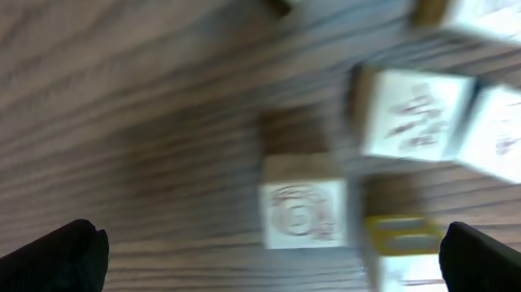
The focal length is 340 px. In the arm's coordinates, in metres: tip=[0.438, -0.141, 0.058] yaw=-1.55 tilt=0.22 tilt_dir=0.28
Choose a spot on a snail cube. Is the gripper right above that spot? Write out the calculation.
Snail cube: at (304, 187)
Where the gripper would land: (264, 190)
Gap right in the image ≈ 0.015 m
Gap up in the image ≈ 0.002 m
Image right, in the arm's axes = (cos(yaw), sin(yaw)) = (cos(-1.55), sin(-1.55)) = (0.021, -1.000)
Image up, in the arm's axes = (-sin(yaw), cos(yaw)) = (1.000, 0.021)
Move = gap right * image right + gap up * image up = 0.015 * (0.021, -1.000) + 0.002 * (1.000, 0.021) = (0.002, -0.015) m
Goal = tip + move = (0.438, -0.141) + (0.002, -0.015) = (0.440, -0.156) m
Distance to move = sqrt(0.002^2 + (-0.015)^2) = 0.015 m
Lined up (within 0.02 m)? 0.015 < 0.02, so yes
